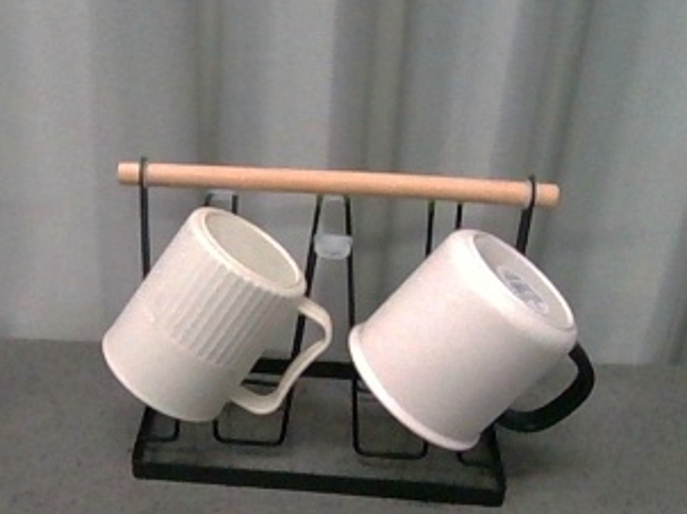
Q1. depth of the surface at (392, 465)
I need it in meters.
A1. Roughly 0.566m

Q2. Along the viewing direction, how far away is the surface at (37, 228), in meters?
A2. Roughly 0.646m

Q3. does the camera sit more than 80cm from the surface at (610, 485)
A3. Nope

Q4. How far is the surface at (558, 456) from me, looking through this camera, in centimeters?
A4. Roughly 59.7cm

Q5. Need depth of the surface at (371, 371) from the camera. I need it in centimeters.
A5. Roughly 48.8cm

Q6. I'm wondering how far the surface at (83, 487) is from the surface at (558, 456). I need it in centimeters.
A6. Roughly 30.3cm

